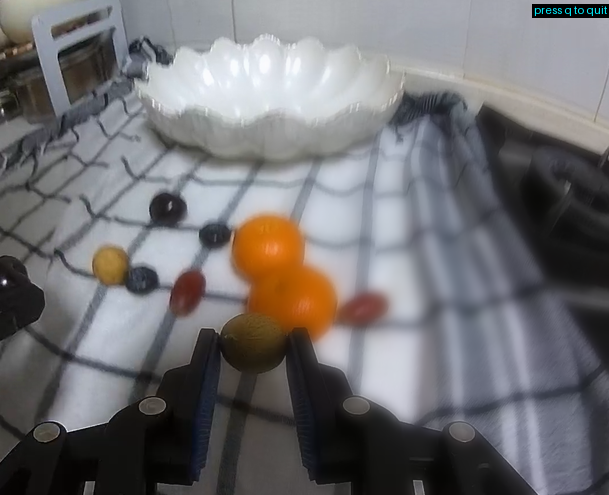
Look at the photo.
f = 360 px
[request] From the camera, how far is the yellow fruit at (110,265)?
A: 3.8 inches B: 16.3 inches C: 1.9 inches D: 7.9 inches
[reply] D
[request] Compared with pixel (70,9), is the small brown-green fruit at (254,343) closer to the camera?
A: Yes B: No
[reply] A
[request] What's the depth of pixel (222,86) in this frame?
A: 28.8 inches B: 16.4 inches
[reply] B
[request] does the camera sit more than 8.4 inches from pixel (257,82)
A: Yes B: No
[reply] A
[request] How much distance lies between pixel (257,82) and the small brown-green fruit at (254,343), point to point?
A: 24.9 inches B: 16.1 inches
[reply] B
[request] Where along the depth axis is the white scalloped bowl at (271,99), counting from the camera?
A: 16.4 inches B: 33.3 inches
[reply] A
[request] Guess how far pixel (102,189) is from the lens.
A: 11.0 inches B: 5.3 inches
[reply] A
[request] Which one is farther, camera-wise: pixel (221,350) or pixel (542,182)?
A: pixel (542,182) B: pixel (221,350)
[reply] A
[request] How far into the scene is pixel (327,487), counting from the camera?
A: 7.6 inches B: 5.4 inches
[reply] B
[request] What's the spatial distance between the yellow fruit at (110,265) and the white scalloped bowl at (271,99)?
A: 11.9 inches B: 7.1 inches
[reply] A
